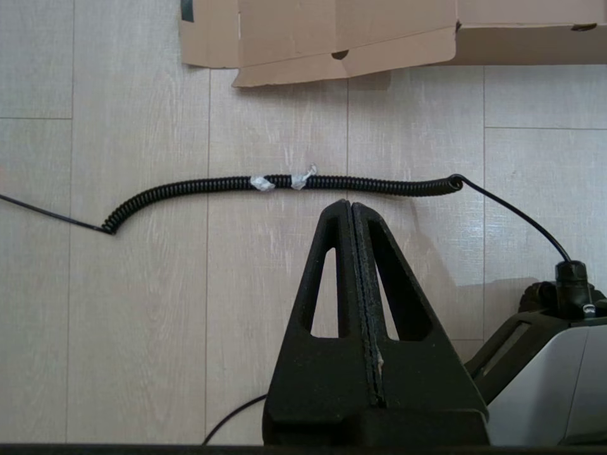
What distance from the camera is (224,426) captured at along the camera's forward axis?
1.999 ft

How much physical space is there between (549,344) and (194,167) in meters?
0.502

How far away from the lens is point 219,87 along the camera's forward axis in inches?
24.31

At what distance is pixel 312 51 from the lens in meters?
0.576

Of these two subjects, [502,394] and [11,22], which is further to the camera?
[11,22]

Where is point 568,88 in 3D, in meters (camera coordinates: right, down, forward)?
(0.399, -0.210, 0.605)

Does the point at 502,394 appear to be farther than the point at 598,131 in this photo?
No

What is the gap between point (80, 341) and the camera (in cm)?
61.8

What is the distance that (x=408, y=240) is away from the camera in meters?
0.606

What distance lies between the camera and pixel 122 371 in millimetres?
615

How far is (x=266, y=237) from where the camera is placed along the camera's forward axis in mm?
613

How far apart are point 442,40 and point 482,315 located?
38.7cm

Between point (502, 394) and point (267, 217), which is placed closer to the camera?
point (502, 394)

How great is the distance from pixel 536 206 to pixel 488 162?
0.098 m

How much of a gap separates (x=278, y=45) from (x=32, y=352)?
23.13 inches

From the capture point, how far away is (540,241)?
60.3 cm

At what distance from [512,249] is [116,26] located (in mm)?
680

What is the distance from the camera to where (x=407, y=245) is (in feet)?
1.984

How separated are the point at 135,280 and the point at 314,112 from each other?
1.205 feet

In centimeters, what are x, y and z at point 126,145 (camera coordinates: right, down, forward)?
(-26.5, -12.3, 61.8)

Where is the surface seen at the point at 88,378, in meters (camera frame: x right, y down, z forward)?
(-0.324, 0.227, 0.617)
